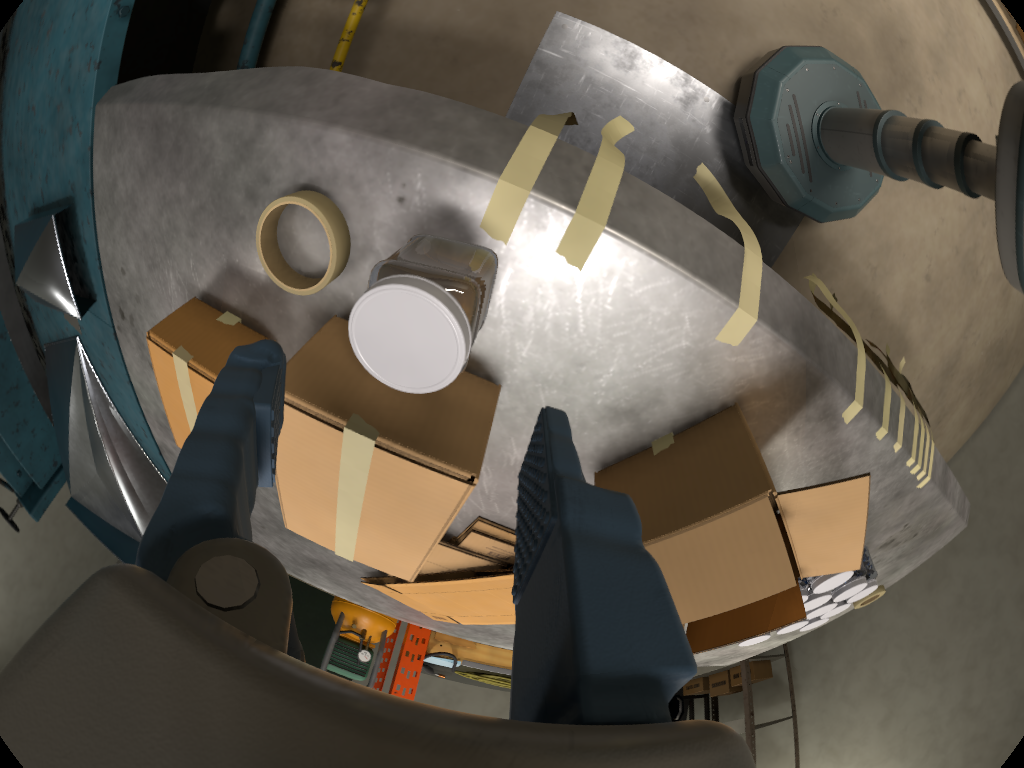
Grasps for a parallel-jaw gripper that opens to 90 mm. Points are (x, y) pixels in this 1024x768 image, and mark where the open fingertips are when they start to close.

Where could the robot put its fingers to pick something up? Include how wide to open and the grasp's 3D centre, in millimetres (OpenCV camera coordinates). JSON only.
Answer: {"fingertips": [[300, 165], [310, 228]], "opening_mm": 56, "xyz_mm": [-170, -154, 249]}

